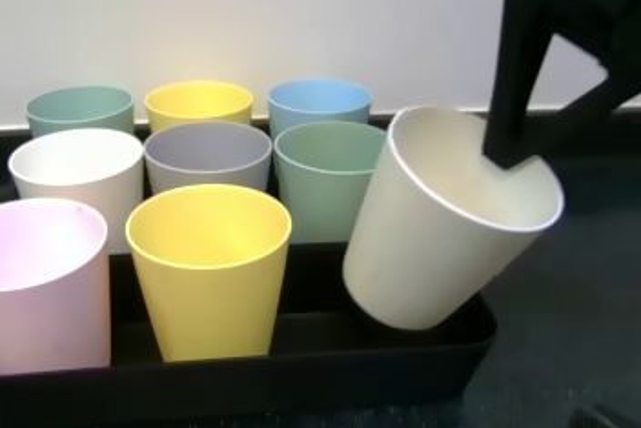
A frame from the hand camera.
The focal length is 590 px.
Of the white cup at (447, 219) and the black tray at (226, 381), the more remote from the camera is the black tray.
The vector from the white cup at (447, 219) to the black tray at (226, 381) has a length of 4.8 in.
The real-world width of the white cup at (447, 219) is close to 3.4 in.
